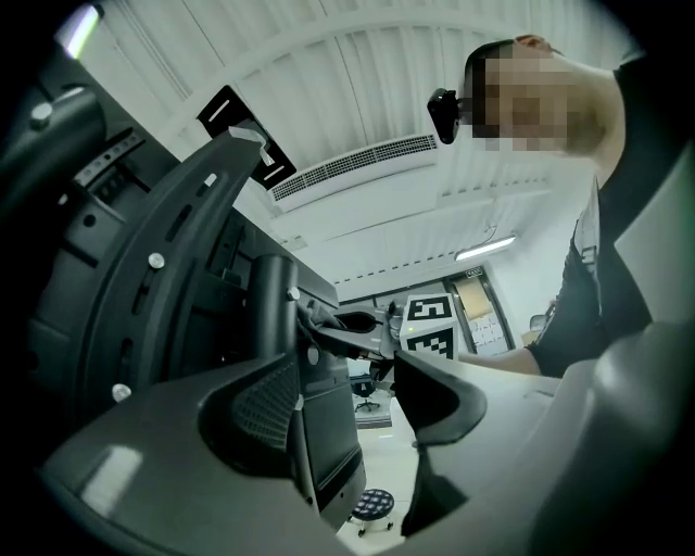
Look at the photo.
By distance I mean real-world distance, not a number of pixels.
Q1. How distant is pixel column 329, row 255 from pixel column 332, row 329?
A1. Around 248.7 cm.

Q2. How distant is pixel column 419, row 346 from pixel column 266, row 282?
A2. Around 17.1 cm.

Q3. How distant is pixel column 494, row 268 from pixel column 382, row 283?
A3. Around 251.7 cm.

